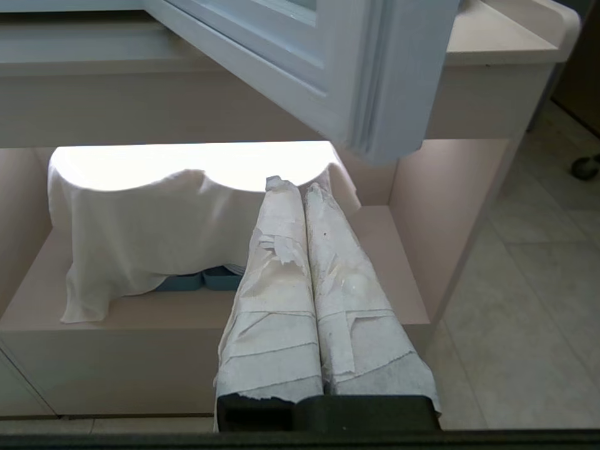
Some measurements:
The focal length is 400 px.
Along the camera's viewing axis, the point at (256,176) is 26.3 inches out.
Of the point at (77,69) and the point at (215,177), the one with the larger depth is the point at (215,177).
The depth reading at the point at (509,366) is 46.3 inches.
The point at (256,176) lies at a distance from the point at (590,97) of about 82.3 inches.
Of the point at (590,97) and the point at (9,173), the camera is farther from the point at (590,97).
